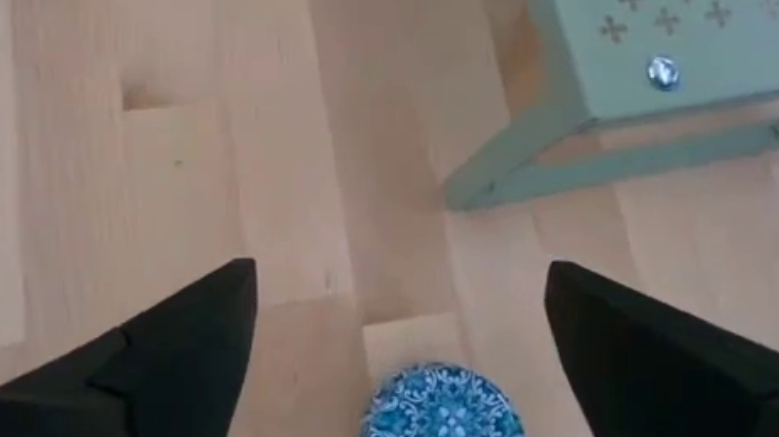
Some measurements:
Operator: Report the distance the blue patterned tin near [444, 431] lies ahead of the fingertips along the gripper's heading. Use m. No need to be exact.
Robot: about 0.06 meters
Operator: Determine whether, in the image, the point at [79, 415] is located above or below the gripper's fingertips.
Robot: below
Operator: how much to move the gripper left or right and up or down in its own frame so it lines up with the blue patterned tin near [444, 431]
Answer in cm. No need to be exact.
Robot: 2 centimeters right, then 10 centimeters down
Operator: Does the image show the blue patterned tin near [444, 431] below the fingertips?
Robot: yes
